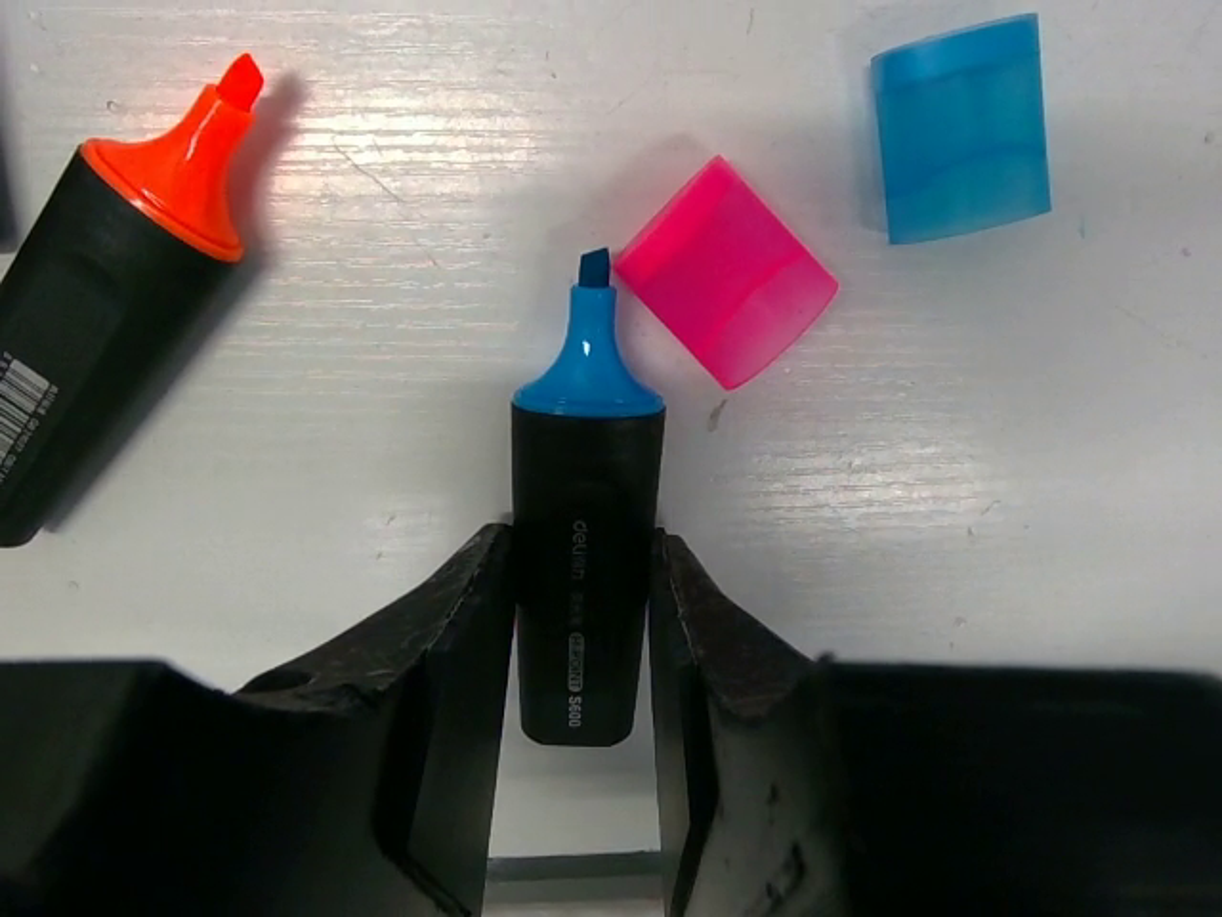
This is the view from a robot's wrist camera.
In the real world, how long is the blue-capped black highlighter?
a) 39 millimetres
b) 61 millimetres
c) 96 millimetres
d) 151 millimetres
c

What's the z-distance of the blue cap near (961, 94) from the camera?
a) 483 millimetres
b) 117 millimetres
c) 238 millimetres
b

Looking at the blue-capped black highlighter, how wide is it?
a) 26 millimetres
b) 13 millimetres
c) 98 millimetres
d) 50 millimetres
a

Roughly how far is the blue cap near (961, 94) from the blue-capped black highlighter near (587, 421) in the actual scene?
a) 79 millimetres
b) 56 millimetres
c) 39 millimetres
a

